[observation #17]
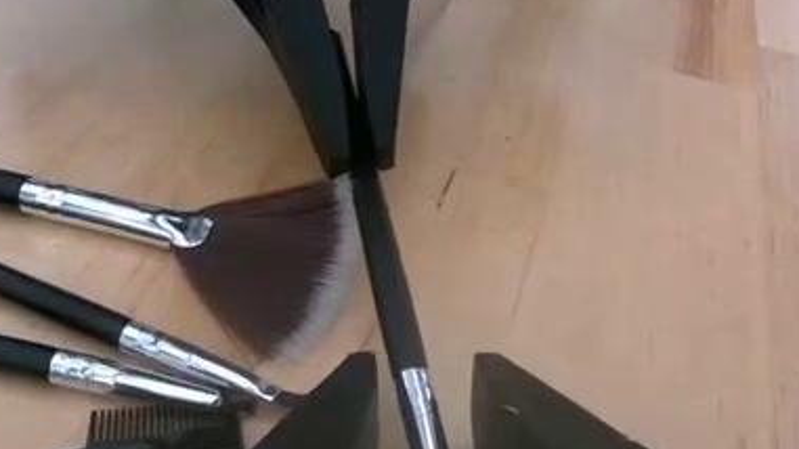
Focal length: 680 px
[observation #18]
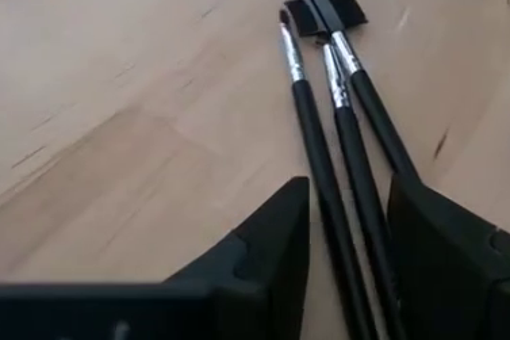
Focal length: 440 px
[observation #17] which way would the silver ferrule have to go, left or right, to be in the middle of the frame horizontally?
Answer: right
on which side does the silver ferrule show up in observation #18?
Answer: right
